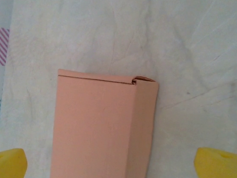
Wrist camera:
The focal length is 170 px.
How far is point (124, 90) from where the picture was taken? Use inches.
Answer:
About 5.2 inches.
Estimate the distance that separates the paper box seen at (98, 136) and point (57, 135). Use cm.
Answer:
Around 6.3 centimeters, point to point.
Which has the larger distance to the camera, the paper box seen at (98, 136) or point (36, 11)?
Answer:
Point (36, 11) is more distant.
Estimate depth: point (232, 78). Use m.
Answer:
Roughly 0.129 meters.
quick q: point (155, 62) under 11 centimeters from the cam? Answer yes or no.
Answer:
no
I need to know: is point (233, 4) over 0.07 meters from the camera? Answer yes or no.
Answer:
yes
